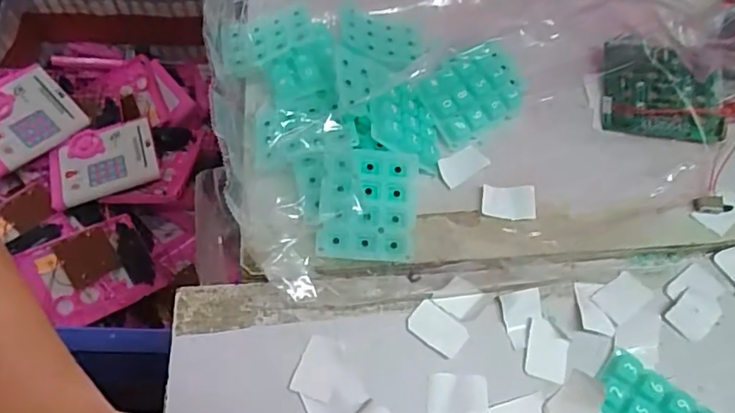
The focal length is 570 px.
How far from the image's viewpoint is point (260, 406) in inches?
10.65

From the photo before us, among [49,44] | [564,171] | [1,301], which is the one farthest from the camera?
[49,44]

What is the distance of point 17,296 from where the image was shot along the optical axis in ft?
0.756

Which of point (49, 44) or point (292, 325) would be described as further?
point (49, 44)

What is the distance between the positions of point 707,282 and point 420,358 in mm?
164

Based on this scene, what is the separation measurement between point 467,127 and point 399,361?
14.4cm

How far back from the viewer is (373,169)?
303 mm

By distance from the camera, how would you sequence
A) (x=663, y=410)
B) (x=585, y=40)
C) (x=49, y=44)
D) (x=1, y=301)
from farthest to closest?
(x=49, y=44), (x=585, y=40), (x=663, y=410), (x=1, y=301)

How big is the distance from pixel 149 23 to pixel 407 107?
1.005m

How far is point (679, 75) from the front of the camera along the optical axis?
1.195 feet

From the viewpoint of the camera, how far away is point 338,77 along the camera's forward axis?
328mm

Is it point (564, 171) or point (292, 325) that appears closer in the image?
point (292, 325)

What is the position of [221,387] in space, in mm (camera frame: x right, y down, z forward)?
(-70, 87, 273)

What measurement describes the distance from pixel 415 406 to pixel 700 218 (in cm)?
19.6

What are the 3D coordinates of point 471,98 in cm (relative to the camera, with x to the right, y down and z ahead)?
(6.4, -6.6, 34.6)

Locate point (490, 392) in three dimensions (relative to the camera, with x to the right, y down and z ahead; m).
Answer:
(0.060, 0.091, 0.277)

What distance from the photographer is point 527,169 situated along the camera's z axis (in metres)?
0.335

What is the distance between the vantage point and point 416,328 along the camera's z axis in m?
0.293

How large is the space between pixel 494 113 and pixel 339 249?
0.131 meters

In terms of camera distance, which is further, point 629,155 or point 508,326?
point 629,155

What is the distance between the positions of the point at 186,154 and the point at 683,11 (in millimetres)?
745

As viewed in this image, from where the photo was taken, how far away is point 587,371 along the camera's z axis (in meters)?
0.284

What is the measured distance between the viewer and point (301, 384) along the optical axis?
27.6 cm
